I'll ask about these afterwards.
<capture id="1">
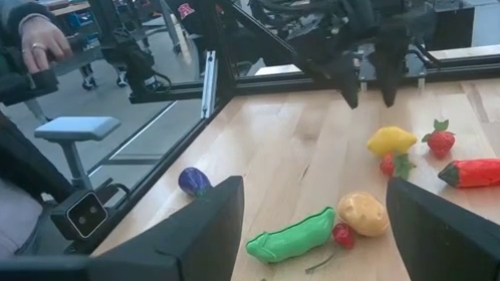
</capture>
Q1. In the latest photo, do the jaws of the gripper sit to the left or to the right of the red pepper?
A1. left

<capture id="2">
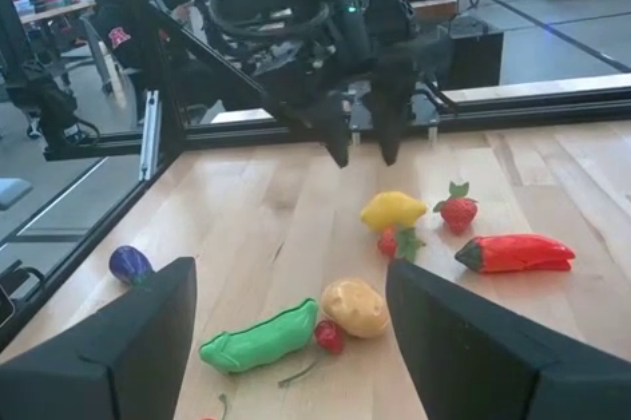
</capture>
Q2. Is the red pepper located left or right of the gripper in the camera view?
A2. right

